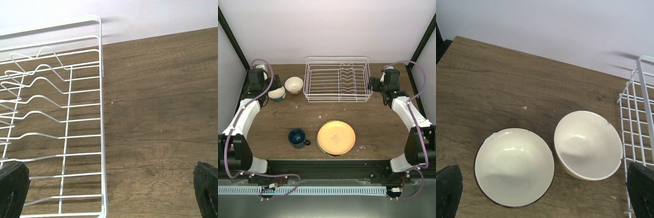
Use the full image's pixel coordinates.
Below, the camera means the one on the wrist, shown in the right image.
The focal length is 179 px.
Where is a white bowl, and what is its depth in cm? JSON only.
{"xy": [514, 165], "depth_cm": 27.6}
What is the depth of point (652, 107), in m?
0.434
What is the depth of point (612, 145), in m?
0.305
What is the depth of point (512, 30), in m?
0.411
